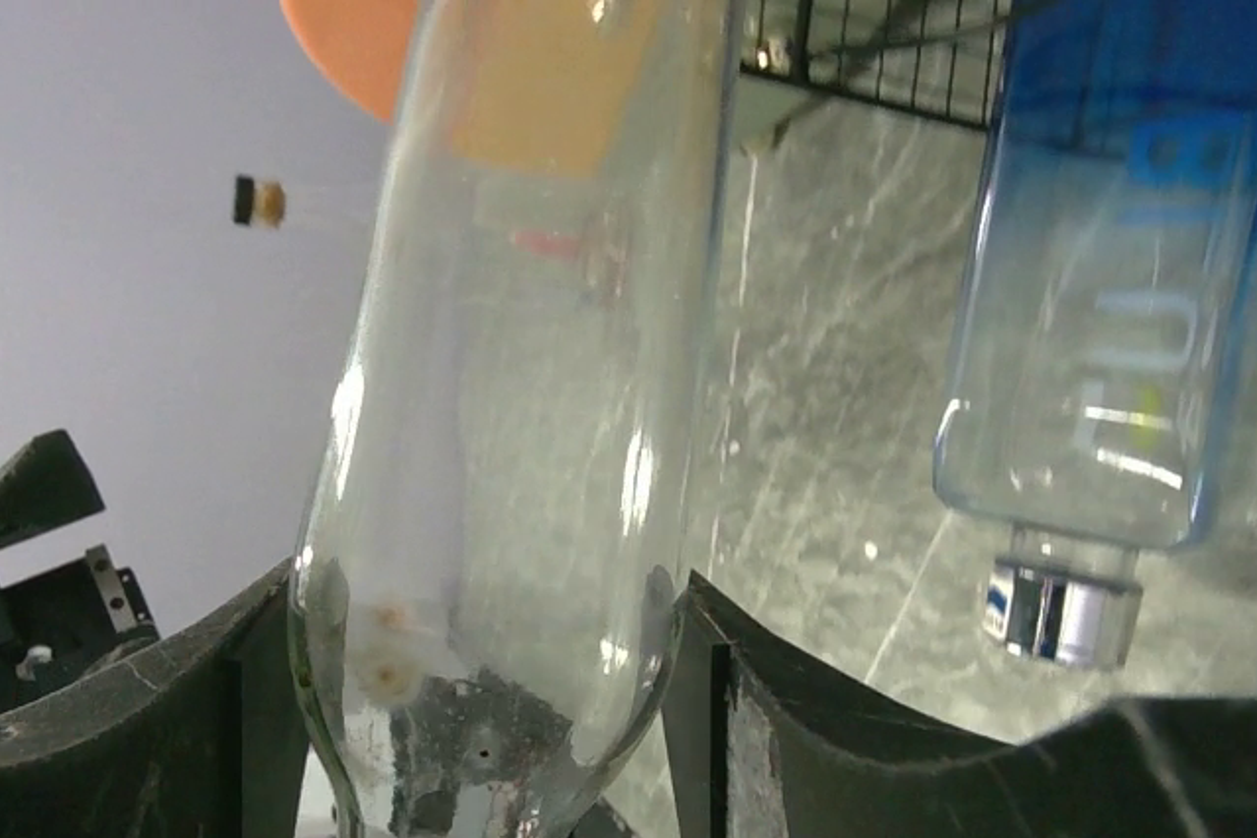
I'd like to know the width of the small silver cap seen at column 1057, row 610. In cm, please. Tell me briefly. -> It's about 2.3 centimeters across.
Distance, the blue bottle seen at column 1063, row 414 to the small silver cap seen at column 1057, row 610? In cm, please. Tell me briefly. -> Somewhere around 4.9 centimeters.
The blue bottle seen at column 1063, row 414 is how far from the camera? In cm, please. Tell me briefly. -> About 21.1 centimeters.
